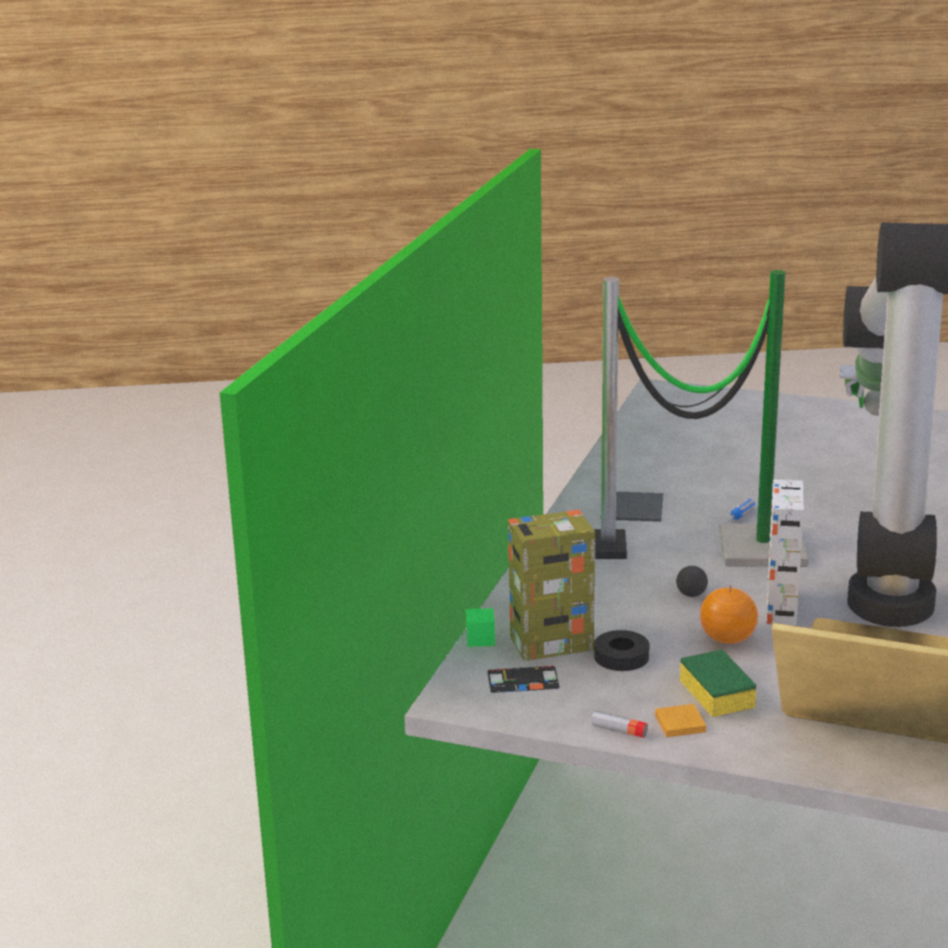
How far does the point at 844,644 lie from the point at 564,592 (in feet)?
1.34

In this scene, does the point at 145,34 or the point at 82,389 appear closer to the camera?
the point at 145,34

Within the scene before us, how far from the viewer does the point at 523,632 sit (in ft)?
6.91

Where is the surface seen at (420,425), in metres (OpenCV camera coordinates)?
(-0.079, -0.072, 2.489)

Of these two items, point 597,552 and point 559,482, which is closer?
point 597,552

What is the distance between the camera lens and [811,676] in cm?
189.7

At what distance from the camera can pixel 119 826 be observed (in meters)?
3.21

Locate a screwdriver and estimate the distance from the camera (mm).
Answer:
(741, 510), 2468 mm

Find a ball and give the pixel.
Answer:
(692,581)

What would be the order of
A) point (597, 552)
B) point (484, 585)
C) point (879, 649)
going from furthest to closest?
point (484, 585)
point (597, 552)
point (879, 649)

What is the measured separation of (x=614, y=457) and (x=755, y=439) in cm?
48.4

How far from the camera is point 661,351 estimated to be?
5391mm

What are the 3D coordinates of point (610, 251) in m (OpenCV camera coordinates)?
(0.424, -0.693, 5.235)

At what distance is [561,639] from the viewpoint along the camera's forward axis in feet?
6.97

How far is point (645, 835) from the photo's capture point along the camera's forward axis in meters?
3.15

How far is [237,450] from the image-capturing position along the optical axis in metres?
1.93

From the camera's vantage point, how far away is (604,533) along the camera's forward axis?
7.806 ft

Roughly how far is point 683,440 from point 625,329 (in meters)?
0.52

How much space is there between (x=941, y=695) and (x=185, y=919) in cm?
160.8
